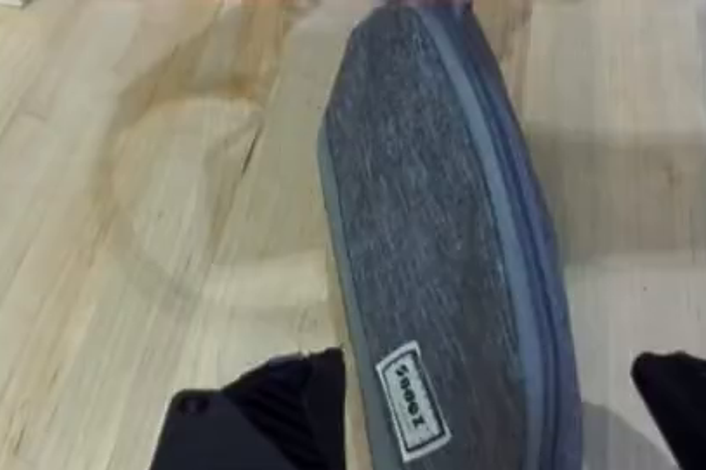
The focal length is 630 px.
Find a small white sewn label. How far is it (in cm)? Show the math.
Location: (424, 434)
Opposite edges: (392, 352), (429, 453)
Size in pixels = sqrt((429 - 392)^2 + (453 - 352)^2) = 108 px
True size ≈ 3.8 cm
Distance from the camera = focal length * true size / size in pixels = 630 * 3.8 / 108 = 22.2 cm
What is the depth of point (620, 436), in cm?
25.5
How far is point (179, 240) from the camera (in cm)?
30.6
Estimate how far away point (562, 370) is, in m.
0.17
